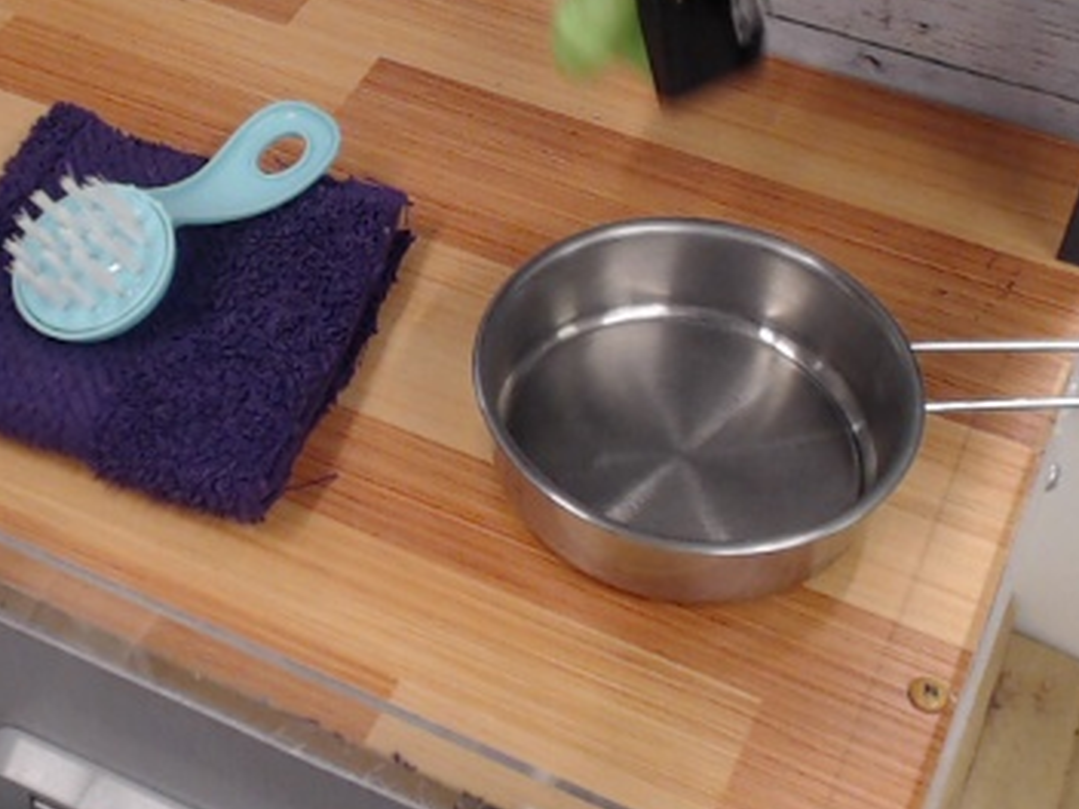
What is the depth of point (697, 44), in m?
0.445
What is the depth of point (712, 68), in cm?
45.1
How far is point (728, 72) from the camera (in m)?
0.453
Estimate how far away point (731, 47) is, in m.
0.449
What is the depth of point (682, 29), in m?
0.429
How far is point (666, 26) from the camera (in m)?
0.430
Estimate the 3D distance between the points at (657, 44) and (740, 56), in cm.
2.3
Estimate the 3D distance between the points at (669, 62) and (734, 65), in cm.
2.2
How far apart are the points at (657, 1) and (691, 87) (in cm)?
2.9
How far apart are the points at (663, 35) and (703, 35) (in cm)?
1.5
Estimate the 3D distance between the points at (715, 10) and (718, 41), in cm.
0.9
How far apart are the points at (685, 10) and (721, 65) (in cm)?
3.0
